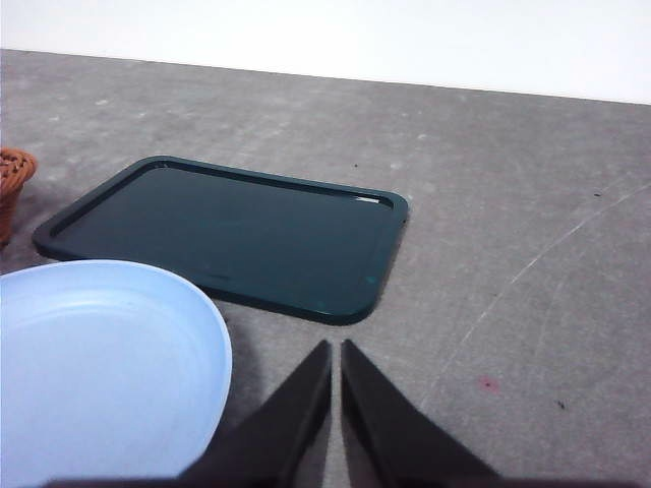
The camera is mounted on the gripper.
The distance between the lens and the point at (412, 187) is 43.5 cm.
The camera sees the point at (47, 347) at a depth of 27.2 cm.
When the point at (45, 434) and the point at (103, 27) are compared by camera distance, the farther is the point at (103, 27).
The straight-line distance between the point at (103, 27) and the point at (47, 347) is 70.7 cm.
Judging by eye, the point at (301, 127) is 55.6 cm from the camera.
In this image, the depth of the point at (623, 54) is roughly 61.0 cm.
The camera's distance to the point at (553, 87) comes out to 65.5 cm.
